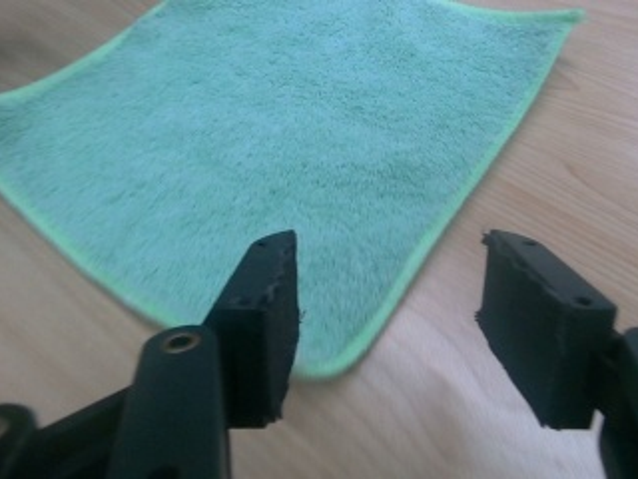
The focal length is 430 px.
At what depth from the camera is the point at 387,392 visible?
156 millimetres

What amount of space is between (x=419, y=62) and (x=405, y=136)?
56mm

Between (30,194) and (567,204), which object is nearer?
(567,204)

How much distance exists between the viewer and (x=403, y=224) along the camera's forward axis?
189 mm

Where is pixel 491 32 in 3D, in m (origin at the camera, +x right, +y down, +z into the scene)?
(0.100, -0.120, 0.242)

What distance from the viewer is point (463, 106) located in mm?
218

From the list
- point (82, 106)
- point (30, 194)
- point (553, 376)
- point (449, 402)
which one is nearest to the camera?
point (553, 376)

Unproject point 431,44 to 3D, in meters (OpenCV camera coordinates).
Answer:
(0.065, -0.113, 0.245)

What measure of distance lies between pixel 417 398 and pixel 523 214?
3.58 inches

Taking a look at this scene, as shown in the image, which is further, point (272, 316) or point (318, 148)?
point (318, 148)

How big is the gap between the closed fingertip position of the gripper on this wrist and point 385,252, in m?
0.074

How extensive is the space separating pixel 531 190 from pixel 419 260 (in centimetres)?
6.1

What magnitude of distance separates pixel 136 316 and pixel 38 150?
13.0cm

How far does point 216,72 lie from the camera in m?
0.263

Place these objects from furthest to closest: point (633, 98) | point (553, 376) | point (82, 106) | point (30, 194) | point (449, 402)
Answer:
point (82, 106) > point (30, 194) > point (633, 98) > point (449, 402) > point (553, 376)

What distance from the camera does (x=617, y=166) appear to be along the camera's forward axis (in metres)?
0.185

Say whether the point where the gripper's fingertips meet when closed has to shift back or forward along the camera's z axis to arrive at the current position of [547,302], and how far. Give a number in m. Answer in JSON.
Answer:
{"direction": "back", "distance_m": 0.038}

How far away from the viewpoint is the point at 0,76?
0.974ft

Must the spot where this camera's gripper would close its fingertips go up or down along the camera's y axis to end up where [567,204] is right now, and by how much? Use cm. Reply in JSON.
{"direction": "up", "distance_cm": 2.2}

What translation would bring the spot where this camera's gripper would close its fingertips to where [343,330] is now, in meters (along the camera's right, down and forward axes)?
(-0.008, 0.029, 0.059)

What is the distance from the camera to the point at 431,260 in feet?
0.586

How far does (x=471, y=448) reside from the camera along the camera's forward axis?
143mm

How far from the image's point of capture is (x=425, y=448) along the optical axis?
145 mm

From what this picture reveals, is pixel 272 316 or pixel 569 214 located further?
pixel 569 214

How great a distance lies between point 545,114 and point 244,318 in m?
0.198

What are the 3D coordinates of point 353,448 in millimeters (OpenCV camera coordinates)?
(12, 72, 149)

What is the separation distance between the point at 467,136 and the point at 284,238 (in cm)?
14.1
